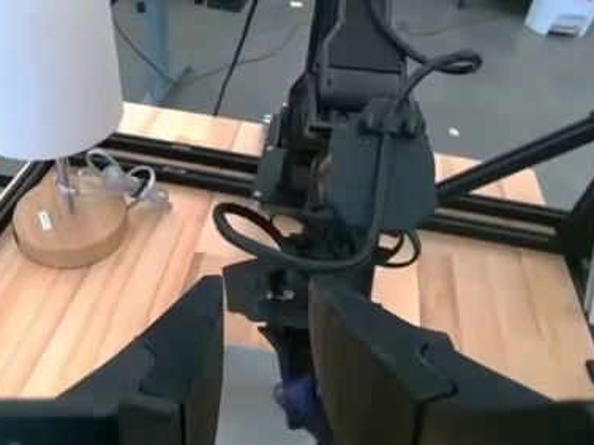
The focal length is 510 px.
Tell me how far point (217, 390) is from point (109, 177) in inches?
23.13

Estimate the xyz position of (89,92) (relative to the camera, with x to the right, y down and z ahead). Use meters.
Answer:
(-0.198, -0.124, 0.463)

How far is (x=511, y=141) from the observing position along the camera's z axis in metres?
2.50

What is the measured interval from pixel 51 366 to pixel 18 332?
0.198ft

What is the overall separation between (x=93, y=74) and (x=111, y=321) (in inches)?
10.44

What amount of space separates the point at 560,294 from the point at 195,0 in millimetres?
3122

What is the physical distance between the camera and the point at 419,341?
0.254 feet

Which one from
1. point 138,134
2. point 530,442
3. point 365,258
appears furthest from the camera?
point 138,134

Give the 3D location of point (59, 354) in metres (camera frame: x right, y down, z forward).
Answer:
(-0.248, 0.138, 0.507)

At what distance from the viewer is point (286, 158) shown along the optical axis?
691mm

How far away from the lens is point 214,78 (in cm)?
257.5

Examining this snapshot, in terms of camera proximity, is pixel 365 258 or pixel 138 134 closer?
pixel 365 258

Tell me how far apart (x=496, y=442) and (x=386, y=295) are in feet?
1.96

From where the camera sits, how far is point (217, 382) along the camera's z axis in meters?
0.09

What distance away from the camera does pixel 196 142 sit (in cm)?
78.2

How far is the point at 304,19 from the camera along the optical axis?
10.602 ft

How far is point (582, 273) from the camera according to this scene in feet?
2.31

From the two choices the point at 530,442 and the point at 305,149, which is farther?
the point at 305,149

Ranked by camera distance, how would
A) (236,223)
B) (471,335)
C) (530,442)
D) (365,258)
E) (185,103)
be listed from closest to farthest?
(530,442) < (365,258) < (471,335) < (236,223) < (185,103)

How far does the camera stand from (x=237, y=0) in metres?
1.81

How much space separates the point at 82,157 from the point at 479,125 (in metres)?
2.26

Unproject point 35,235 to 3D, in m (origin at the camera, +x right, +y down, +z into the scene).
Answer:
(-0.311, 0.016, 0.572)

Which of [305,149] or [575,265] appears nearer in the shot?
[305,149]
